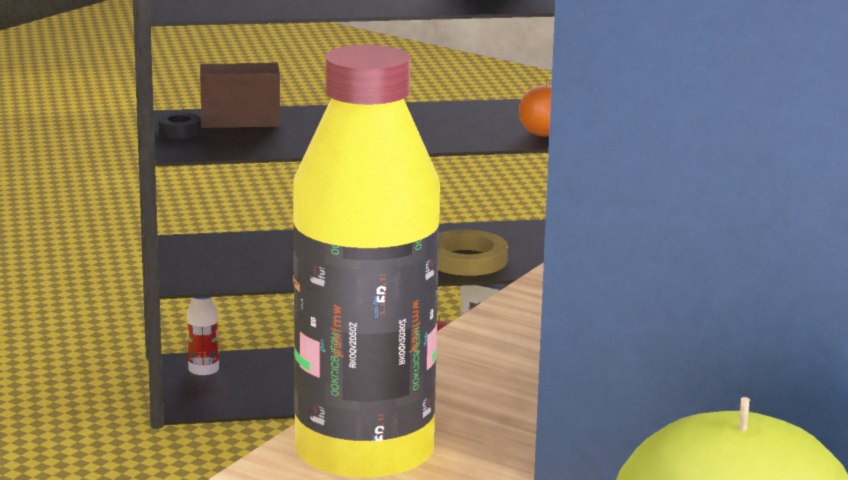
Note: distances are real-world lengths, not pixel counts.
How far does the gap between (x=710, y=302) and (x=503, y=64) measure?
3724 millimetres

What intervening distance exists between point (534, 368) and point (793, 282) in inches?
7.30

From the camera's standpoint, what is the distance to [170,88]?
417.0cm

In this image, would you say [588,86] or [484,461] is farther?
[484,461]

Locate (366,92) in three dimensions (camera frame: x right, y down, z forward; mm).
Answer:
(-20, -51, 691)

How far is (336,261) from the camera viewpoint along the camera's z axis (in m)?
0.704

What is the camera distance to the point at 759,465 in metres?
0.596

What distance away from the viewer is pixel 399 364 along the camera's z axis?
2.364 feet

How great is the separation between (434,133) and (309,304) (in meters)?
2.021

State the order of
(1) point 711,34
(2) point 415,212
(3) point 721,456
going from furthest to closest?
1. (2) point 415,212
2. (1) point 711,34
3. (3) point 721,456

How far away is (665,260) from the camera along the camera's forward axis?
679 millimetres

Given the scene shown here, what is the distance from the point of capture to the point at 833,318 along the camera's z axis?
65.7 cm

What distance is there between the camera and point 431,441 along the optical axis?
0.750 metres

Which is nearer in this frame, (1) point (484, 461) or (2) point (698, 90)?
(2) point (698, 90)

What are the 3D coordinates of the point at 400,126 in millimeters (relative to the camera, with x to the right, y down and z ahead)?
(-8, -40, 701)

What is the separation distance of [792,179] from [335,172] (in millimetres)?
159

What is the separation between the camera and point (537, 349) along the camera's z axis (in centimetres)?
84.1

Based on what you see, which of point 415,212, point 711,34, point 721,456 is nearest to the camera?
point 721,456

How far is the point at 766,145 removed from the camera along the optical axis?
2.127 feet

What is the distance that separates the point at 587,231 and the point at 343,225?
0.280ft

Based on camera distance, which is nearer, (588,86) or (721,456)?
(721,456)

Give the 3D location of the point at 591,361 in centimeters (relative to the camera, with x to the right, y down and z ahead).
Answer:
(5.9, 4.3, 70.5)

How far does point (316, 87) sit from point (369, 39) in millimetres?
387
